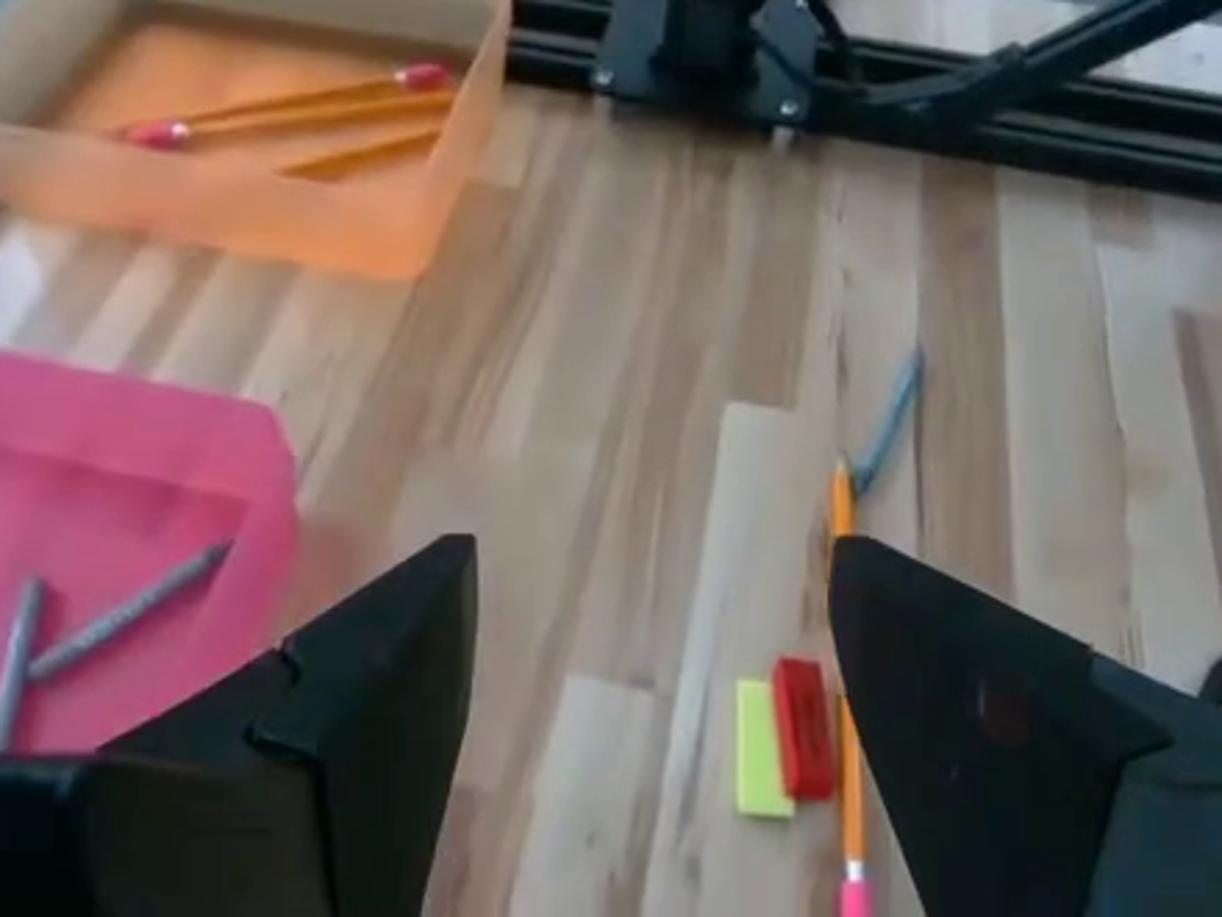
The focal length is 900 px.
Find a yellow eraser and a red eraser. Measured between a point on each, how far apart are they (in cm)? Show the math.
Yellow eraser: pixel (765, 801), depth ≈ 32.7 cm
Red eraser: pixel (801, 709), depth ≈ 33.6 cm
Difference in the image plane ≈ 3.4 cm
Depth difference = 33.6 - 32.7 = 0.9 cm
Straight-line distance = sqrt(difference in the image plane^2 + depth difference^2) = sqrt(3.4^2 + 0.9^2) = 3.5 cm
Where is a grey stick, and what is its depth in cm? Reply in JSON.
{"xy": [79, 643], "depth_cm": 34.7}
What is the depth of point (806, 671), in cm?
34.6
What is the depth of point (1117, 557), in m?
0.390
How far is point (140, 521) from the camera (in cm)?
38.5
